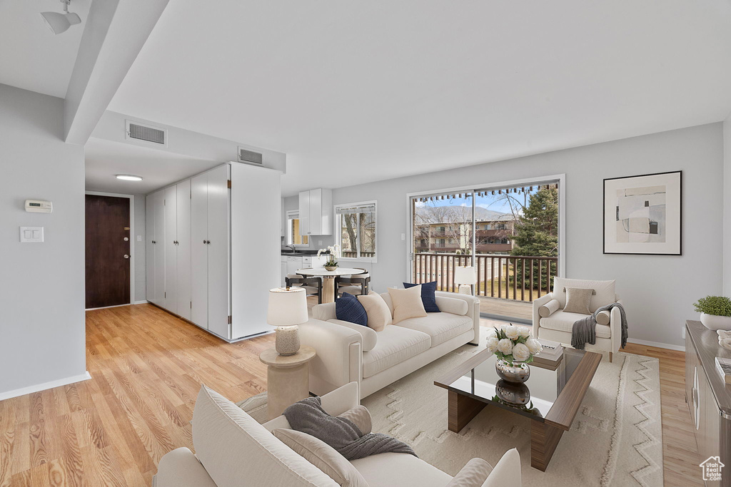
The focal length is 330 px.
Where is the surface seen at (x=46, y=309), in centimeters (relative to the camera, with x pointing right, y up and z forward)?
(-271, -56, 281)

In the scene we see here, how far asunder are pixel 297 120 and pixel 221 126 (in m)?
0.85

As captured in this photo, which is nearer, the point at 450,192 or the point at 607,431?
the point at 607,431

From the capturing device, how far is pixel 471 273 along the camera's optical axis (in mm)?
4426

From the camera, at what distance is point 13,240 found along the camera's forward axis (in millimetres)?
2664

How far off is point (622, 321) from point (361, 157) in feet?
12.0

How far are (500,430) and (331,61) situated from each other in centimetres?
269

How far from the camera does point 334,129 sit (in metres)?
3.63

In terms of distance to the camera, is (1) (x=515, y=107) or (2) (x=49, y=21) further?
(1) (x=515, y=107)

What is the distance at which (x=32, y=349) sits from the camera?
2746 millimetres

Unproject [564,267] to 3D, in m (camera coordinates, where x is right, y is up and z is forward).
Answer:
(2.67, -0.32, 4.43)

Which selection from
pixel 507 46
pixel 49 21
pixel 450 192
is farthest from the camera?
pixel 450 192

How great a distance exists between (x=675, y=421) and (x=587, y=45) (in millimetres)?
2559

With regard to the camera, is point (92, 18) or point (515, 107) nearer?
point (92, 18)

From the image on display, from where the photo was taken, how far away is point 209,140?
3.82 metres

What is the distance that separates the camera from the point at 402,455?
1320mm

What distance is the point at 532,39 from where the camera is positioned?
6.59 feet

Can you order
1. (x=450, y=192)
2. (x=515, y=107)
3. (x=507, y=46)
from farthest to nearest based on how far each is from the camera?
(x=450, y=192)
(x=515, y=107)
(x=507, y=46)

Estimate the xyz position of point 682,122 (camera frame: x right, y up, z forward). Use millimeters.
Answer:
(3297, 1261, 3432)

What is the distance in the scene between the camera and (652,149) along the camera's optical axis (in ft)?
12.4

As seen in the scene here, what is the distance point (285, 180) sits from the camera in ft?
21.6

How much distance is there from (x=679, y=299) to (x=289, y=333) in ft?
13.9

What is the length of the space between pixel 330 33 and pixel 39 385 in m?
3.62
